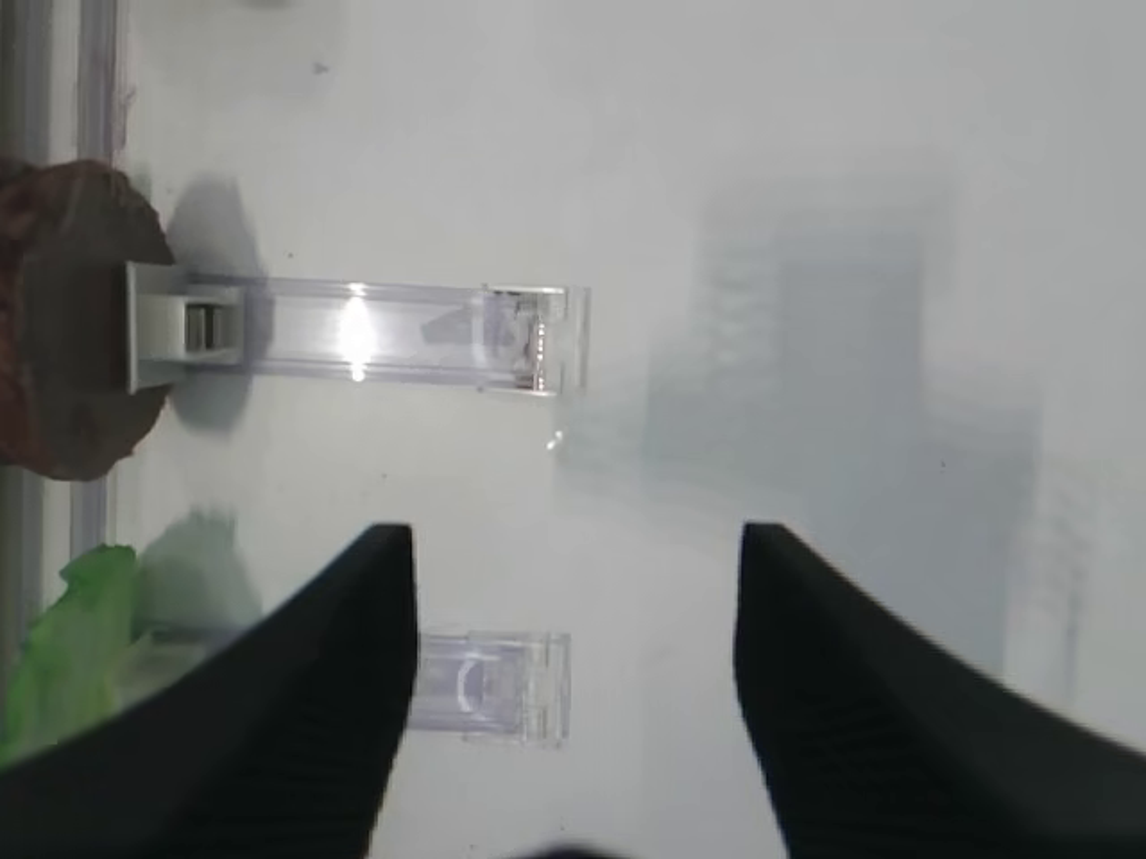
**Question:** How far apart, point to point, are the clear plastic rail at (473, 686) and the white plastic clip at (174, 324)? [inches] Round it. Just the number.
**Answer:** 6

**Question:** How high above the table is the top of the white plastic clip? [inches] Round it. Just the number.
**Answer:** 2

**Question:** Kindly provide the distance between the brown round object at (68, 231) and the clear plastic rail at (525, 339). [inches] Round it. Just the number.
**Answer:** 6

